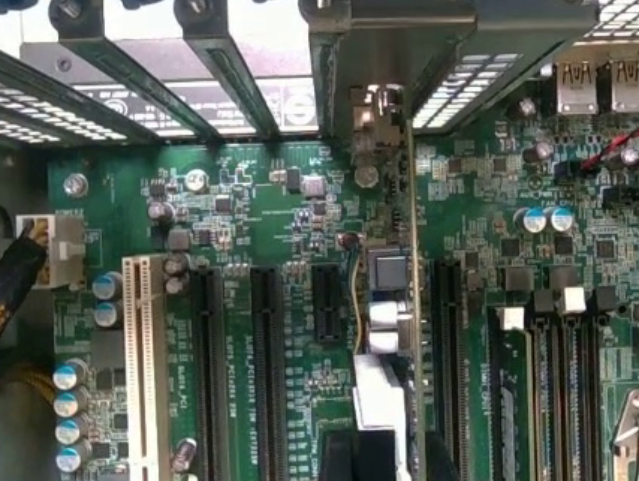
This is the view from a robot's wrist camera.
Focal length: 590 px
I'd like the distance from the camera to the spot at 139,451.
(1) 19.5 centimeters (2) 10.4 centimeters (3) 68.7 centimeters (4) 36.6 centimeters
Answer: (1)
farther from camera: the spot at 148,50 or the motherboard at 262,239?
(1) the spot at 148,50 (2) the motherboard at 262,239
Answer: (2)
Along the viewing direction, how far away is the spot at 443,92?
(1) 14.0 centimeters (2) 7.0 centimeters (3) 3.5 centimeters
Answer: (1)
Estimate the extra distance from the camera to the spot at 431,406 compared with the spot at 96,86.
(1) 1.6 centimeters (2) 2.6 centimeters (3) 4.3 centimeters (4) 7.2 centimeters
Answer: (4)
